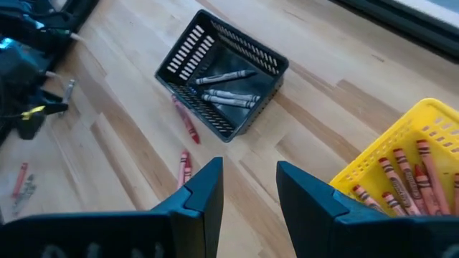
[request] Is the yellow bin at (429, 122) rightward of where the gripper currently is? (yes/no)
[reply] Yes.
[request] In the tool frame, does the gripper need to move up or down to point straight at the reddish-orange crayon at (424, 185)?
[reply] Down.
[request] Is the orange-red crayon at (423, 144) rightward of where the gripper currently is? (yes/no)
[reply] Yes.
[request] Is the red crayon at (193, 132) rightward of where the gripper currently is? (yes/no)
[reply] No.
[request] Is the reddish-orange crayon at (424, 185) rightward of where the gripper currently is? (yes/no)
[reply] Yes.
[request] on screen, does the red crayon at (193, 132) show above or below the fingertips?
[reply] Above.
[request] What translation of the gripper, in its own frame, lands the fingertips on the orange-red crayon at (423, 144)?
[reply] 17.1 centimeters right, 3.6 centimeters down, 10.6 centimeters forward.
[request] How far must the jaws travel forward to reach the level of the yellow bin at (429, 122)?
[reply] 9.8 centimeters.
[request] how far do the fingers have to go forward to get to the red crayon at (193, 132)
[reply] 22.4 centimeters.
